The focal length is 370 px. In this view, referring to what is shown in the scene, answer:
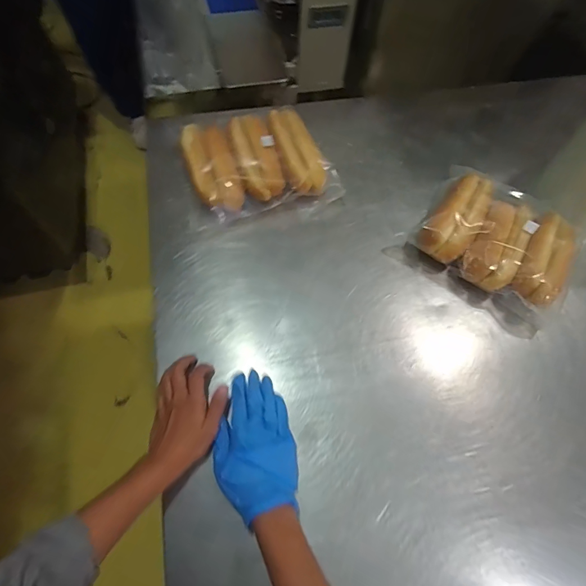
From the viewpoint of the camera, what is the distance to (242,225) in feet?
2.020

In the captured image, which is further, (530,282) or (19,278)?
(19,278)

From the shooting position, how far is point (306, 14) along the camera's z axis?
90.1 cm

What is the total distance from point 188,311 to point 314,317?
7.45 inches

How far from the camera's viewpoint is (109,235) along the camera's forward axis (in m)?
1.761

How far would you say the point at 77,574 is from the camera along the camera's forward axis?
32.2cm

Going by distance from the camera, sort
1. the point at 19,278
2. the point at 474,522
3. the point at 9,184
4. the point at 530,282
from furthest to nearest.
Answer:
1. the point at 19,278
2. the point at 9,184
3. the point at 530,282
4. the point at 474,522

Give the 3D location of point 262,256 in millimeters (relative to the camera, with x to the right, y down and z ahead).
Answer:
(-50, -60, 608)

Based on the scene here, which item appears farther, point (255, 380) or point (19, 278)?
point (19, 278)

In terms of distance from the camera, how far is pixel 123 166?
1.800 metres

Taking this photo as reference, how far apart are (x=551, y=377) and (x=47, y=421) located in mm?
1601

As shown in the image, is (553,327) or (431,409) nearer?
(431,409)

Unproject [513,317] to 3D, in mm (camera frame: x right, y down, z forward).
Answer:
(340, 38, 570)

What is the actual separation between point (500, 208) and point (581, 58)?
2.348 feet

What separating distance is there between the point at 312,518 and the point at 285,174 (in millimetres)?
508

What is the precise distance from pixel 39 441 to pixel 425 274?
149.6 cm

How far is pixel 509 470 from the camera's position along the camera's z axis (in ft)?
1.549

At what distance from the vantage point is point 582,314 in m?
0.591

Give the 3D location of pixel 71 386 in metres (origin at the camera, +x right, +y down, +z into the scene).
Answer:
(-0.877, 0.368, 1.463)

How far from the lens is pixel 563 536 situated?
0.445 meters

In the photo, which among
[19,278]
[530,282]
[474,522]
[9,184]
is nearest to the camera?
[474,522]

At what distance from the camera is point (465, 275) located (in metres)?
0.570

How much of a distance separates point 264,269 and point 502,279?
0.361m
